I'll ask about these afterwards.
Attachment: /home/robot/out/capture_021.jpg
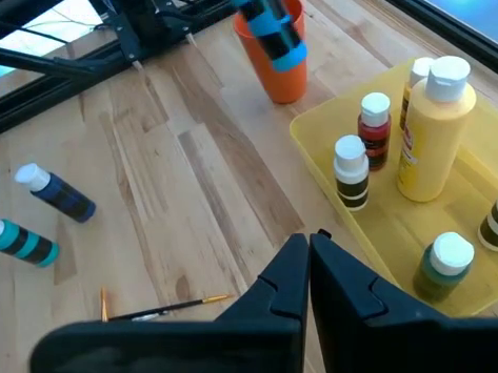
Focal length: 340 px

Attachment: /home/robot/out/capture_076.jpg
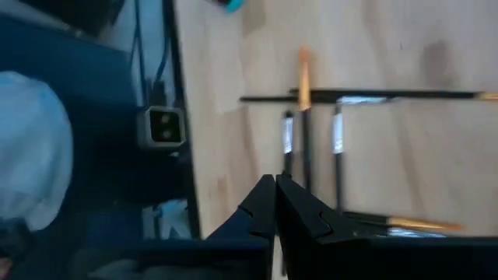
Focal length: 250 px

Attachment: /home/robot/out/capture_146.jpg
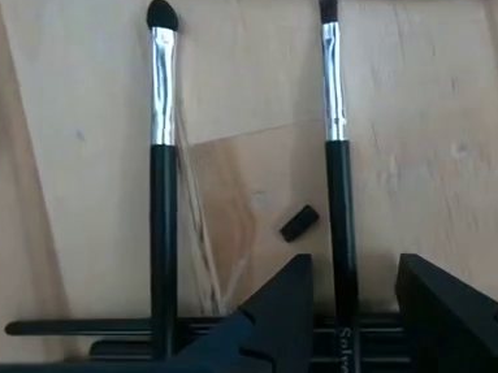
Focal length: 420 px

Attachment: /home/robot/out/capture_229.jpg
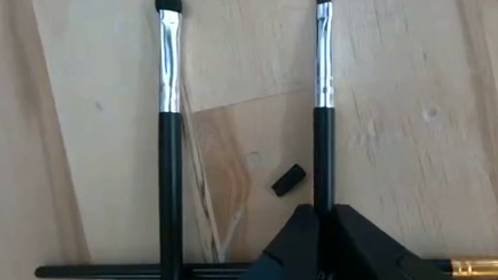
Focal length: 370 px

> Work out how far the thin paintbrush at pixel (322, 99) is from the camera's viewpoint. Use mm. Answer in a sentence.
The range from the camera to the thin paintbrush at pixel (322, 99) is 103 millimetres.
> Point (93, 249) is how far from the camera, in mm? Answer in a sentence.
The picture puts point (93, 249) at a depth of 123 millimetres.
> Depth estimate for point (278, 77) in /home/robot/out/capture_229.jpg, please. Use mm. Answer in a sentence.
The depth at point (278, 77) in /home/robot/out/capture_229.jpg is 109 millimetres.
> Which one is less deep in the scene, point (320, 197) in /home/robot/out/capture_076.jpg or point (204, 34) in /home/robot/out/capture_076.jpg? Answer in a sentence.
Between point (320, 197) in /home/robot/out/capture_076.jpg and point (204, 34) in /home/robot/out/capture_076.jpg, the one more in the foreground is point (320, 197) in /home/robot/out/capture_076.jpg.
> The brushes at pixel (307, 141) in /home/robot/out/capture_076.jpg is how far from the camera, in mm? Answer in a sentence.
The brushes at pixel (307, 141) in /home/robot/out/capture_076.jpg is at a depth of 212 millimetres.
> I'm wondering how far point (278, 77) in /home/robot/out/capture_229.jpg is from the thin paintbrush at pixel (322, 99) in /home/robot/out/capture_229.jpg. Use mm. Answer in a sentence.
Measured in 3D, the distance from the thin paintbrush at pixel (322, 99) in /home/robot/out/capture_229.jpg to point (278, 77) in /home/robot/out/capture_229.jpg is 15 millimetres.
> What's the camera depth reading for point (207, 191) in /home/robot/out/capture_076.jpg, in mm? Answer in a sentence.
The camera's distance to point (207, 191) in /home/robot/out/capture_076.jpg comes out to 290 millimetres.
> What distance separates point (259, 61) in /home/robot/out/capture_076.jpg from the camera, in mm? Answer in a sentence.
From the lens, point (259, 61) in /home/robot/out/capture_076.jpg is about 248 millimetres away.
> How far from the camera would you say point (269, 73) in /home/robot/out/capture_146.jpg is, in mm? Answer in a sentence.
Point (269, 73) in /home/robot/out/capture_146.jpg sits 110 millimetres from the camera.
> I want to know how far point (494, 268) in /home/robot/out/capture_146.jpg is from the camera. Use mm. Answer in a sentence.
Relative to the camera, point (494, 268) in /home/robot/out/capture_146.jpg sits at a depth of 98 millimetres.
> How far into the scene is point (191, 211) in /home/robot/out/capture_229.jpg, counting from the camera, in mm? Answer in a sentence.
From the lens, point (191, 211) in /home/robot/out/capture_229.jpg is about 115 millimetres away.
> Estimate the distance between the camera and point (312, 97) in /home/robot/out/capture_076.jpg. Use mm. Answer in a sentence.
Judging by eye, point (312, 97) in /home/robot/out/capture_076.jpg is 209 millimetres from the camera.
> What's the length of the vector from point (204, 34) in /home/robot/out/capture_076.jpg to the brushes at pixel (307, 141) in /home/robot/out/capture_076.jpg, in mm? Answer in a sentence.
As the crow flies, point (204, 34) in /home/robot/out/capture_076.jpg to the brushes at pixel (307, 141) in /home/robot/out/capture_076.jpg is 186 millimetres.
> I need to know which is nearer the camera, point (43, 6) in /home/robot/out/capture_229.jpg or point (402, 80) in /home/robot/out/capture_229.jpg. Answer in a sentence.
In the comparison between point (43, 6) in /home/robot/out/capture_229.jpg and point (402, 80) in /home/robot/out/capture_229.jpg, the closer to the camera is point (402, 80) in /home/robot/out/capture_229.jpg.
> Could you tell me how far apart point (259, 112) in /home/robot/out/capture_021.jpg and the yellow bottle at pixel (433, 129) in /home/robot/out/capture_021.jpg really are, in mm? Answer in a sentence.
The direct distance between point (259, 112) in /home/robot/out/capture_021.jpg and the yellow bottle at pixel (433, 129) in /home/robot/out/capture_021.jpg works out to 275 millimetres.
